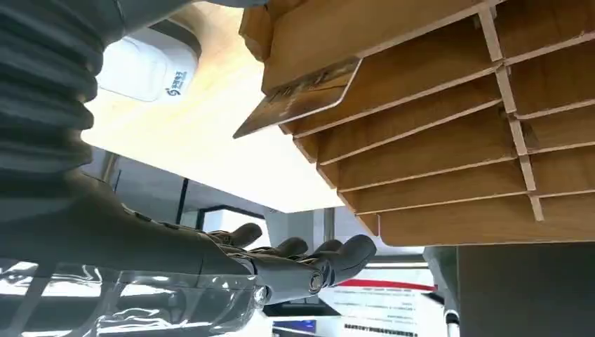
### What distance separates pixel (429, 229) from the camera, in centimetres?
20.2 cm

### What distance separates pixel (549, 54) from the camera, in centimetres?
12.4 cm

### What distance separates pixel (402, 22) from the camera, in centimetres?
11.6 cm

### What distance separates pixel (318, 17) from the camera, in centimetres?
15.0 cm

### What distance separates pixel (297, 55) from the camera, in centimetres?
14.8 cm

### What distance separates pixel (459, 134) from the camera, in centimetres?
16.0 cm

